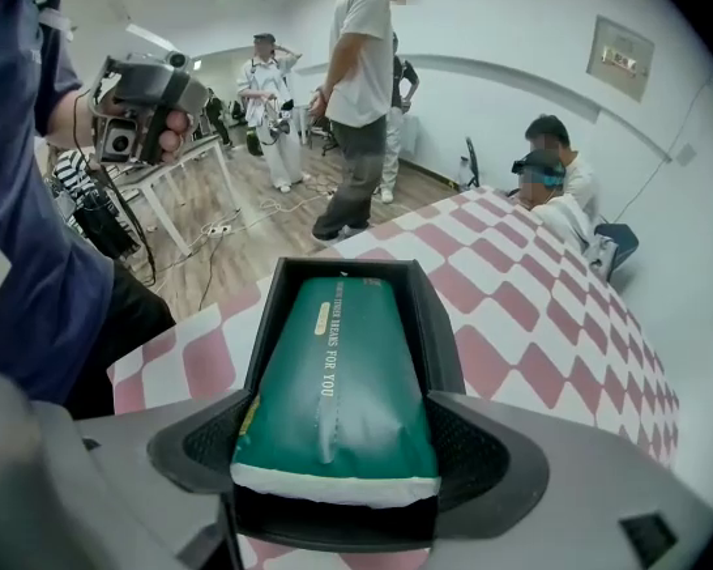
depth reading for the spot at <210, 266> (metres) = 1.30
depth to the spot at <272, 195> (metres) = 1.99
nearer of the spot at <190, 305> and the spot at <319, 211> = spot at <190, 305>
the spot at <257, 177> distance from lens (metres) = 2.34
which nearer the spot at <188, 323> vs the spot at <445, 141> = spot at <188, 323>
